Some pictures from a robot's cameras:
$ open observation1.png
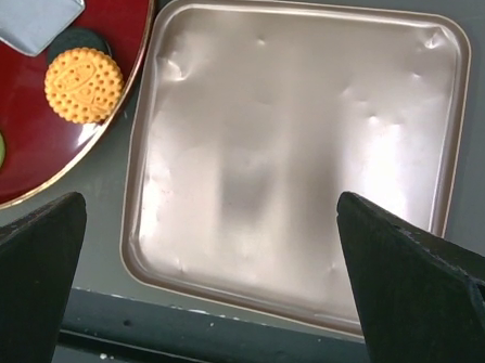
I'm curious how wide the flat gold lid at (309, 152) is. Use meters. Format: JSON {"answer_m": 0.20}
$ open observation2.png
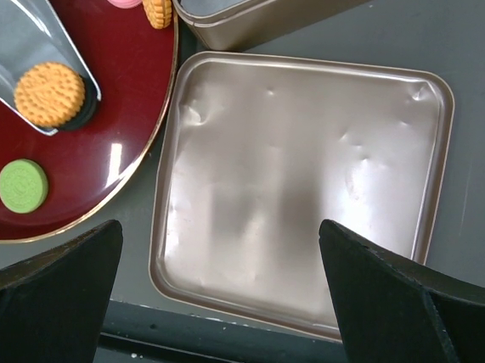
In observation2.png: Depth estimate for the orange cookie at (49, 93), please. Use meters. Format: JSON {"answer_m": 0.24}
